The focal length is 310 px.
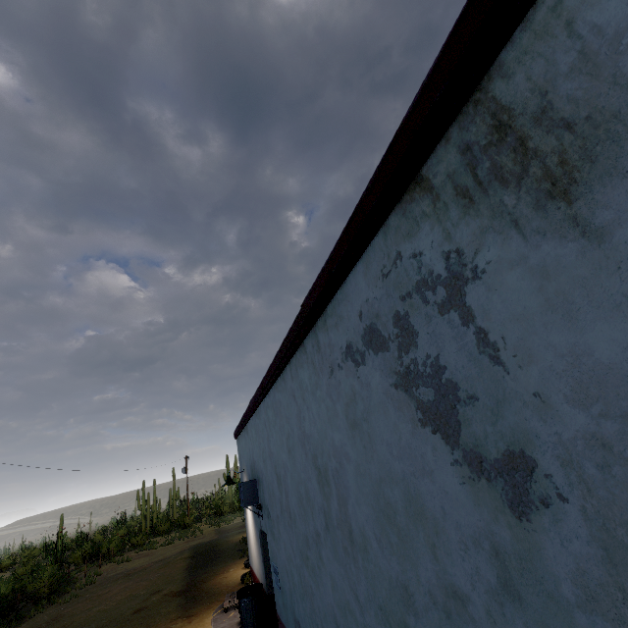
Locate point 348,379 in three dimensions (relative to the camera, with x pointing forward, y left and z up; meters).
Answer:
(2.78, -0.31, -0.58)

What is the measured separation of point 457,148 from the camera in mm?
1522

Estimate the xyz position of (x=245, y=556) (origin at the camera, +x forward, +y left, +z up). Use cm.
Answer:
(1514, 329, -1171)

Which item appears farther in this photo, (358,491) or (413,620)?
(358,491)

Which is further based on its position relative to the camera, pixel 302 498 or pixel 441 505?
pixel 302 498

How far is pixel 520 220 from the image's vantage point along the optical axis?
1.26m

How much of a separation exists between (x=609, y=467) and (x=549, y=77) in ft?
4.47

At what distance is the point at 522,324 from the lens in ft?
4.18

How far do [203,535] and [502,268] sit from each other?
121ft

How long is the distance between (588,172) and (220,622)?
40.6 ft

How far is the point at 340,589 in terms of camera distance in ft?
10.6

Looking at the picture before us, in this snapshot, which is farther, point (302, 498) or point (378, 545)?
point (302, 498)

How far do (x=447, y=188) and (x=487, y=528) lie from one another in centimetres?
167

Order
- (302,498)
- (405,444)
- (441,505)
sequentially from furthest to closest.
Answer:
1. (302,498)
2. (405,444)
3. (441,505)

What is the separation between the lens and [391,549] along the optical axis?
230 cm

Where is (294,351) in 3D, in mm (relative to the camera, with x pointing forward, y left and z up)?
(4176, 254, -502)

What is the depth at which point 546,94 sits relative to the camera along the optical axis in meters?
1.14

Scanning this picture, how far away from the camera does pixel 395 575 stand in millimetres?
2264

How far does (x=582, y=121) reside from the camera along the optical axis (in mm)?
1042

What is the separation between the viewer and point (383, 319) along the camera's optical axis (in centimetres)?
221

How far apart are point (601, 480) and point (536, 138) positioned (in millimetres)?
1232

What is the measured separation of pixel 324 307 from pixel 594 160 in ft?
7.57

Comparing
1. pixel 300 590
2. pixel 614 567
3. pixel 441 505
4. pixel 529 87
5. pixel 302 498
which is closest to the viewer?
pixel 614 567
